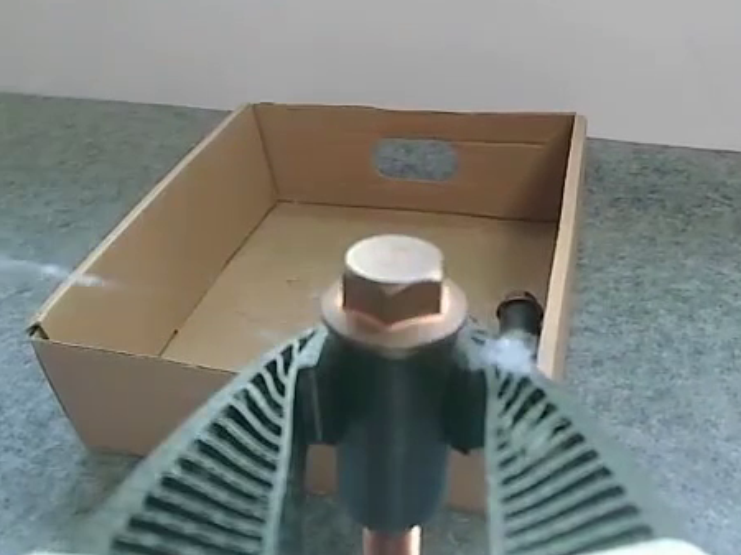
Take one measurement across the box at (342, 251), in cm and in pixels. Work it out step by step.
Physical span ≈ 19.9 cm
Endpoints: (40, 308), (579, 208)
Apparent span = sqrt((579 - 40)^2 + (308 - 208)^2) = 548 px
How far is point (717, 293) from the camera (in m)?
0.343
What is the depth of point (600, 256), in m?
0.372
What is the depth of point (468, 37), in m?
0.450
